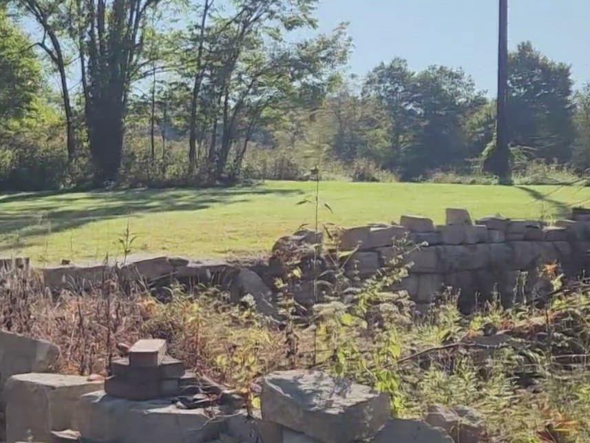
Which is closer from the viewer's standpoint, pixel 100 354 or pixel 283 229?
pixel 100 354

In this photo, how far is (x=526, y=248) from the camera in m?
10.5

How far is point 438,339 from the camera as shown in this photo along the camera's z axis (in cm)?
523

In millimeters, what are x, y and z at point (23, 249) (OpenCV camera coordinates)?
(-2569, 261, 9631)

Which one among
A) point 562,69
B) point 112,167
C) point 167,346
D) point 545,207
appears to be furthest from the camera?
point 562,69

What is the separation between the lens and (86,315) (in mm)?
5890

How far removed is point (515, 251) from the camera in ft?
34.4

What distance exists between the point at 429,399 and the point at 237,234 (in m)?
6.86

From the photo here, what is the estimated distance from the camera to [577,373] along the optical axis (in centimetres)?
457

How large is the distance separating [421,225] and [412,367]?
5.61 metres

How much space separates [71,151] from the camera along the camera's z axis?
27.9m

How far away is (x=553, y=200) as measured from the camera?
14714 mm

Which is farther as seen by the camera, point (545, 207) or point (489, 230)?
point (545, 207)

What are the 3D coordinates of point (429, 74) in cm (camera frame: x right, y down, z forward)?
(738, -805, 5646)

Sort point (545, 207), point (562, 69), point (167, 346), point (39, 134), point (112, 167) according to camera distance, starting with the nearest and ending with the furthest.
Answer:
point (167, 346) < point (545, 207) < point (112, 167) < point (39, 134) < point (562, 69)

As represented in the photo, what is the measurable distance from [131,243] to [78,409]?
16.8ft

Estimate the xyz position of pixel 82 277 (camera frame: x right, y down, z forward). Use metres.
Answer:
(-1.50, 0.39, 7.23)

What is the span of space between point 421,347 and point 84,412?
1.53 metres

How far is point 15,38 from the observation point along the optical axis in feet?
102

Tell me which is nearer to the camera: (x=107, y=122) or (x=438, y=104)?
(x=107, y=122)

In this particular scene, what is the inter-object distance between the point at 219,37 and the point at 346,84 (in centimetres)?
636

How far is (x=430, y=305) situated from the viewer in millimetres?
7815

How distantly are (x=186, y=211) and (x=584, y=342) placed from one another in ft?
30.3
